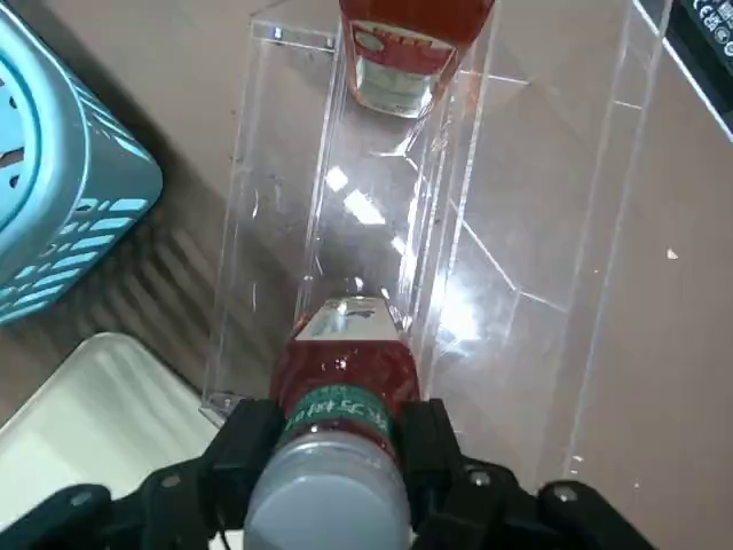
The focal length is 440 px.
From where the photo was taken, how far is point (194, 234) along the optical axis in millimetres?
369

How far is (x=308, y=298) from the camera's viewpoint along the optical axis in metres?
0.375

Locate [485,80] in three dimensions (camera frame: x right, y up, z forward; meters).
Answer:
(0.095, 0.164, 0.363)

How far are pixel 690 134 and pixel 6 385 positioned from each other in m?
0.622

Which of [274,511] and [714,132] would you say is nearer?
[274,511]

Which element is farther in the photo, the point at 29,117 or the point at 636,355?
the point at 636,355

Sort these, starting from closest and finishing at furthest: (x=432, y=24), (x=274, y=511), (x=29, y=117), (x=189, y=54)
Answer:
(x=274, y=511), (x=432, y=24), (x=29, y=117), (x=189, y=54)

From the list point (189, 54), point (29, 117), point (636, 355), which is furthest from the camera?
point (636, 355)

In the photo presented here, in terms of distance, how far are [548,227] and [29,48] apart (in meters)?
0.354

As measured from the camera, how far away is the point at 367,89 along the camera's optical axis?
9.99 inches

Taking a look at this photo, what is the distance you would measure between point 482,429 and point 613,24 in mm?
357

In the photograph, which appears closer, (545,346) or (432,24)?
(432,24)

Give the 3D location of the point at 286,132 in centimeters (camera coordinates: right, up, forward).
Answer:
(-6.8, 12.1, 36.2)

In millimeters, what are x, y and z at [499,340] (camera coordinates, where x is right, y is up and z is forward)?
(112, -53, 383)

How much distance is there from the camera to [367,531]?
95 millimetres

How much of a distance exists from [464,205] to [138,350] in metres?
0.302

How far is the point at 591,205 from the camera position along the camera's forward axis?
374 millimetres

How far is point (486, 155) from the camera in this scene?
1.205ft

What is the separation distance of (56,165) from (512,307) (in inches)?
12.96

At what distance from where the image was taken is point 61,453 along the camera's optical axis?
1.256 ft

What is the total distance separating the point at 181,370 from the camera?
1.249 feet

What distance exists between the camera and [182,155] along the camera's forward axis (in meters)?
0.363

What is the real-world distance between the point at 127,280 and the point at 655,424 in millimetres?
480
